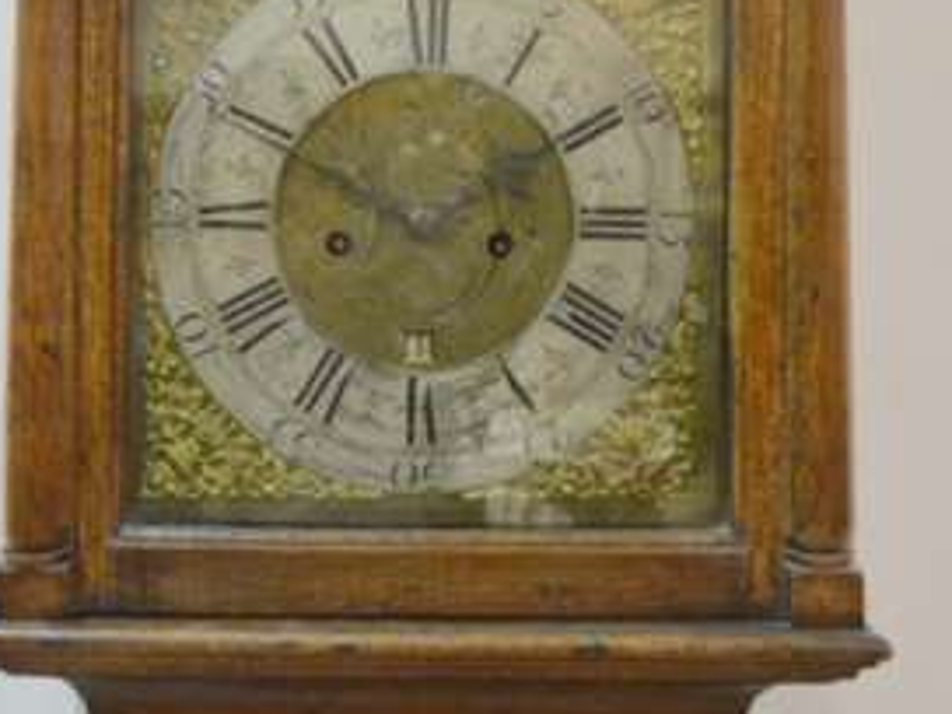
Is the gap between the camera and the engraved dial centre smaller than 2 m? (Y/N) Y
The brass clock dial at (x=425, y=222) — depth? 1.26 m
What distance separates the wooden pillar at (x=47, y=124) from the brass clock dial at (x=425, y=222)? 0.20 m
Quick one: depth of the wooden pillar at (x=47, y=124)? 1.24 m
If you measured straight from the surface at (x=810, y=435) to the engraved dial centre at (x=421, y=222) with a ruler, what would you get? 0.22 m
